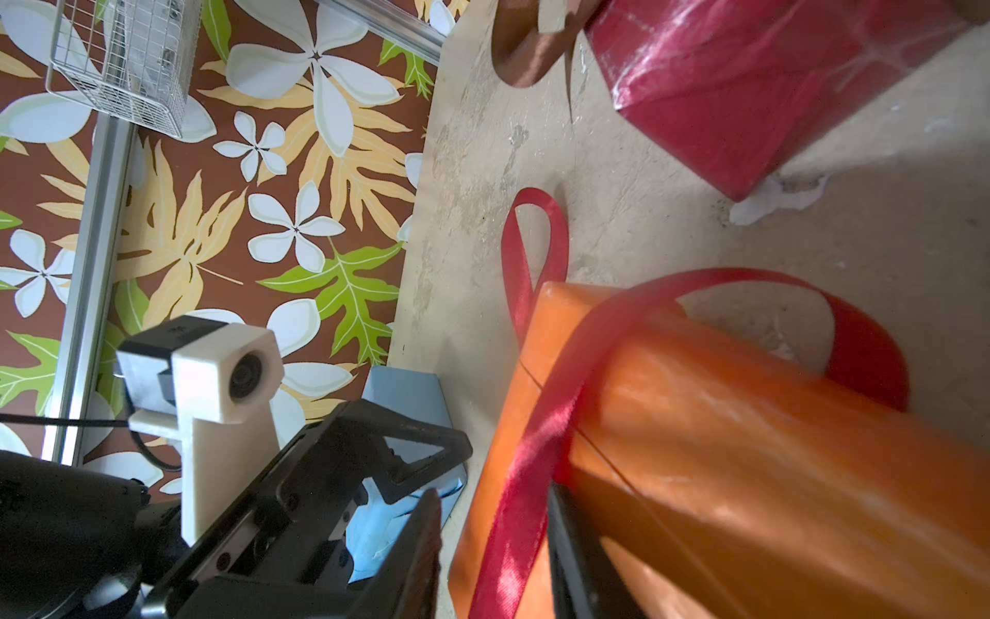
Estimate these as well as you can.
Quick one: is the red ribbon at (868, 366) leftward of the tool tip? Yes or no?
no
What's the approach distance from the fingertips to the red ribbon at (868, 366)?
Still 23 mm.
